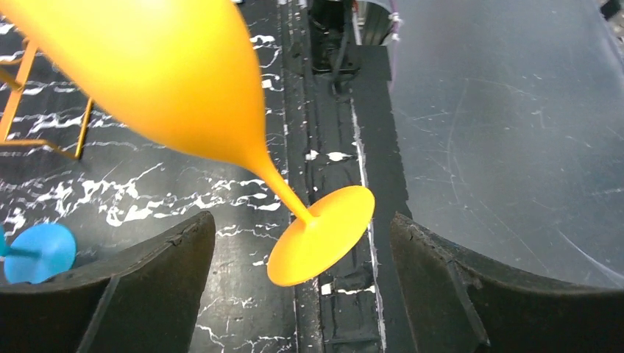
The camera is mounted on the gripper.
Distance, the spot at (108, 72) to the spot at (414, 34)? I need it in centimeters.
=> about 48.4 cm
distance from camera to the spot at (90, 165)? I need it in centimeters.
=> about 39.2 cm
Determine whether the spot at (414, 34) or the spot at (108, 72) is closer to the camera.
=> the spot at (108, 72)
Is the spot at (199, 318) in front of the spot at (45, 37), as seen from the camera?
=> no
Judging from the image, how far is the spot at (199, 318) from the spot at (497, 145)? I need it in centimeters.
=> about 43.4 cm
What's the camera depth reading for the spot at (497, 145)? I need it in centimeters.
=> about 43.2 cm
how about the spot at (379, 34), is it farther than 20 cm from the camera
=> yes
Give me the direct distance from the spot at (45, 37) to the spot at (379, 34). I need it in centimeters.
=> about 46.1 cm
